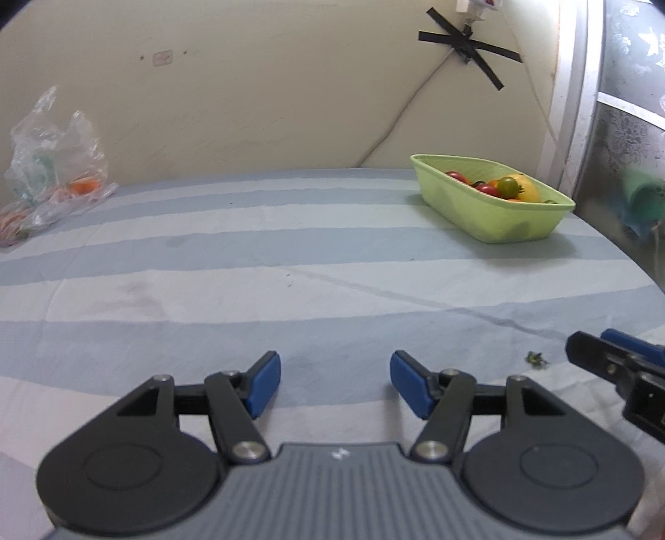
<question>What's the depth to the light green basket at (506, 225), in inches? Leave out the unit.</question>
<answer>10.5</answer>
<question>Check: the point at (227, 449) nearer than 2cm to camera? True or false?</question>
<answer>False.</answer>
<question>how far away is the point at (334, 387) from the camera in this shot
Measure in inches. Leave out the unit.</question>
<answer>6.2</answer>
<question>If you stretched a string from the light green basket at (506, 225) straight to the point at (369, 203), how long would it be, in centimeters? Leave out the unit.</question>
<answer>15.5</answer>
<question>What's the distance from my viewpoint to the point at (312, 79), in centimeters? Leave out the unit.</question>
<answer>40.3</answer>
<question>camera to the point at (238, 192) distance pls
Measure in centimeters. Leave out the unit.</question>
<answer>37.7</answer>
